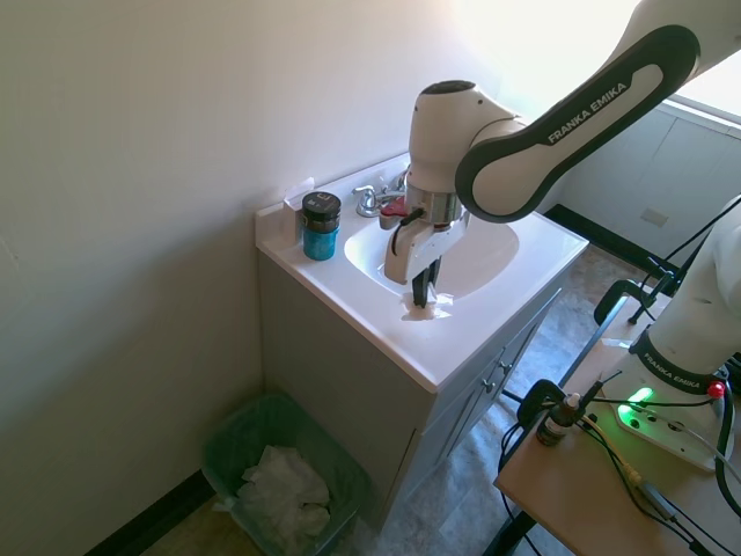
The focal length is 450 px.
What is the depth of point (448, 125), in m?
0.57
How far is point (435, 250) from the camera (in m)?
0.70
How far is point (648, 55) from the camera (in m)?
0.42
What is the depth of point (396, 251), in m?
0.63
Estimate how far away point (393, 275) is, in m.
0.66
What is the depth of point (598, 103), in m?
0.45
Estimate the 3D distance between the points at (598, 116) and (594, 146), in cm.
3.0
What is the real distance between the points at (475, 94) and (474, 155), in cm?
10.6
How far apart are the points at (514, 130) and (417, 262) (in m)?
0.22
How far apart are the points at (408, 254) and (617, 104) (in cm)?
29.7
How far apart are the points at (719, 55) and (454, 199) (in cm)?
31.1
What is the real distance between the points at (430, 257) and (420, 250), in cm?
3.6
